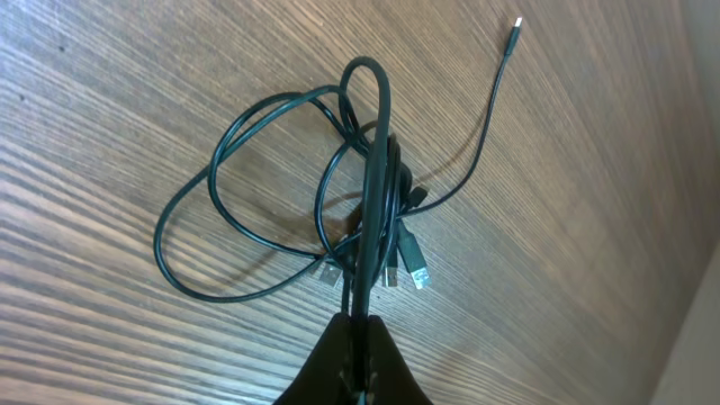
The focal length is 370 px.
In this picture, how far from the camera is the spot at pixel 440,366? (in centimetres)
33.3
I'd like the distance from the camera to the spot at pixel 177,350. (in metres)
0.203
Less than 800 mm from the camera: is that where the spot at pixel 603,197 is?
Yes.
